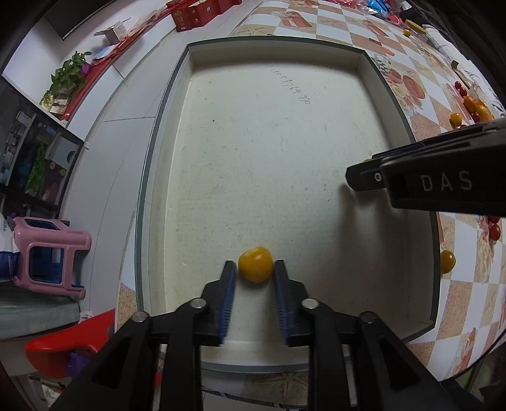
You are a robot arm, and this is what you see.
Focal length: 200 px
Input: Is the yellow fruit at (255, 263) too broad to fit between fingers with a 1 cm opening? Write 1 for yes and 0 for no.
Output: 1
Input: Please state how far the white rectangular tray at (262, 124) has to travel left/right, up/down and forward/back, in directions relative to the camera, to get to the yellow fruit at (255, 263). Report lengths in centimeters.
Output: 0.6 cm to the left / 10.6 cm down / 3.4 cm back.
